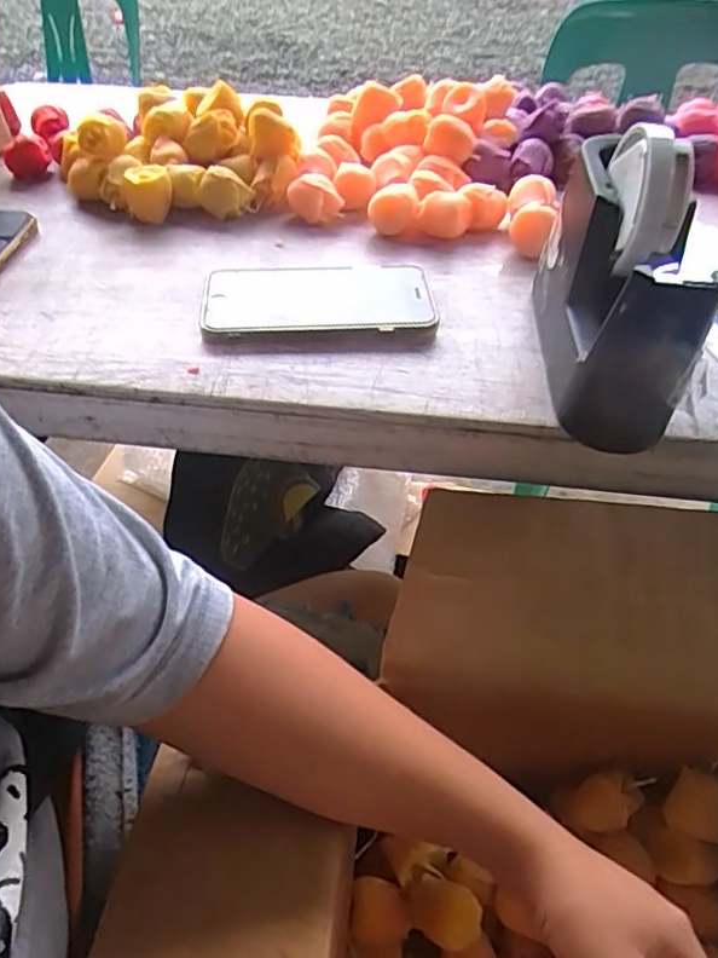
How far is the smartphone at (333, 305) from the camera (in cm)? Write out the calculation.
Edge pixels: (201, 304), (432, 298)
Actual size across the view: about 16.0 cm
Apparent size = sqrt((432 - 201)^2 + (304 - 298)^2) = 231 px
Focal length: about 690 px
Depth = focal length * actual size / apparent size = 690 * 16.0 / 231 = 47.8 cm
